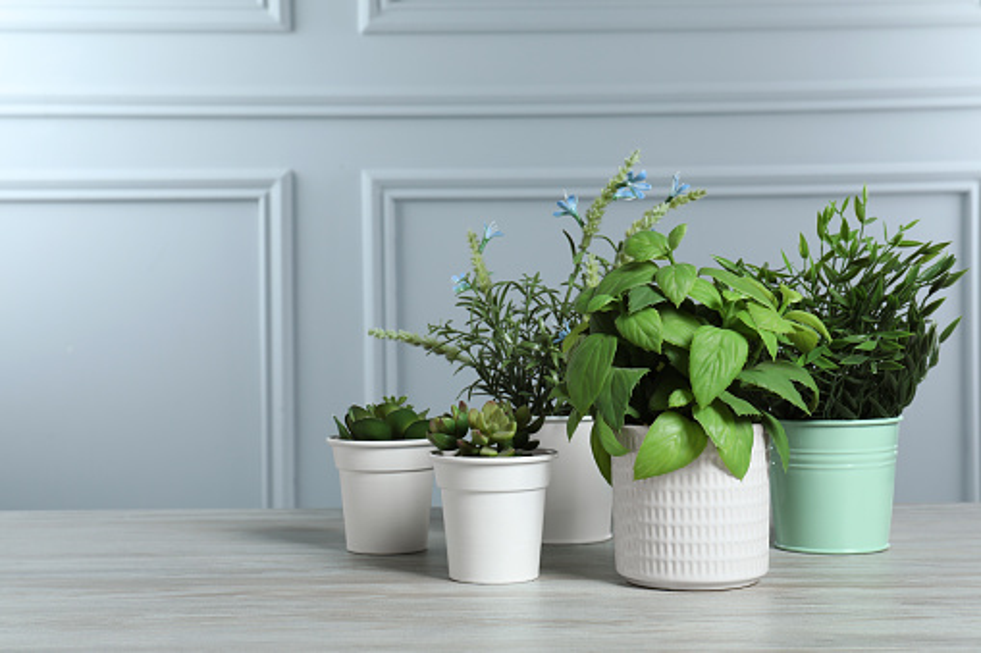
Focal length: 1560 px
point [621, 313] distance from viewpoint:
1178 mm
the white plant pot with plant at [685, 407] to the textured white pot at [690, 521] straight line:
85 mm
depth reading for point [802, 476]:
1307 mm
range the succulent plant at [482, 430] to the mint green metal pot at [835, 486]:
314 mm
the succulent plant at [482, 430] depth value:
1205 mm
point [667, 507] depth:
1176 mm
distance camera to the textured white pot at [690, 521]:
1172 mm
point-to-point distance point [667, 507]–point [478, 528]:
147 mm
